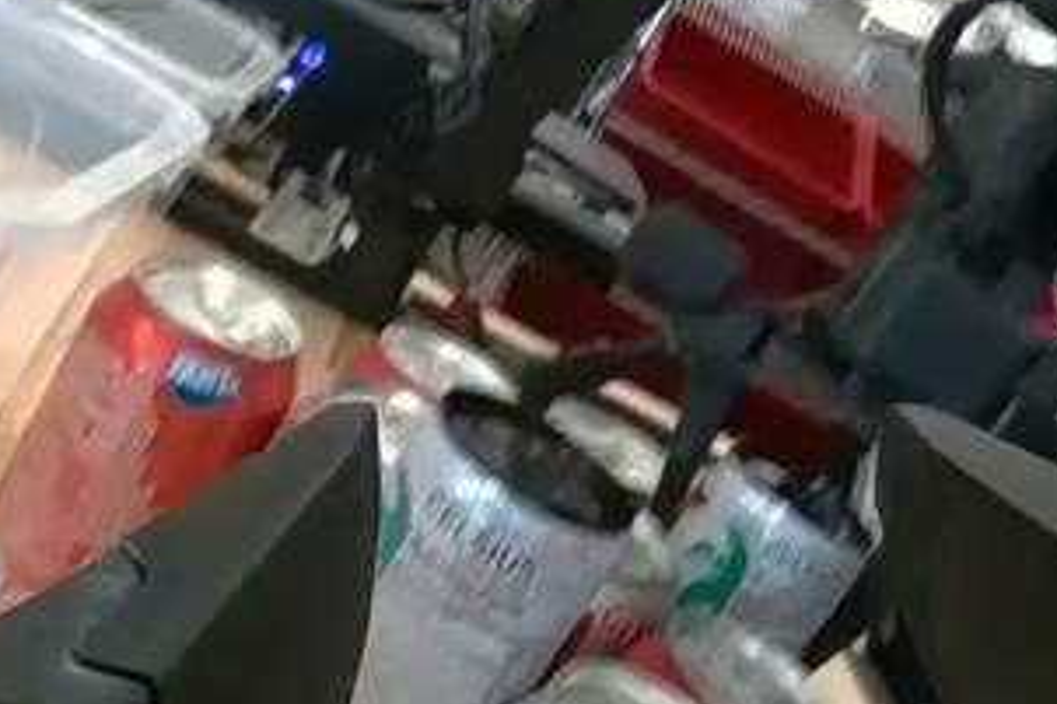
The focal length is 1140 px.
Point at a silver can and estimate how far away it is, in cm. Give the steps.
Position in the image: (768, 569)
Edge pixels: (684, 517), (838, 600)
Span in the image = √((838 − 684)² + (600 − 517)²) = 175 px
Physical span ≈ 5.2 cm
Depth = focal length × physical span / span in the image = 1140 × 5.2 / 175 = 33.9 cm
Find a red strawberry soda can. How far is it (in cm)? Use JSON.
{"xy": [166, 401], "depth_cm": 31.0}
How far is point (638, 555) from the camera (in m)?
0.335
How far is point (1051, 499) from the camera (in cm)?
8.3
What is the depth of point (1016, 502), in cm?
8.2
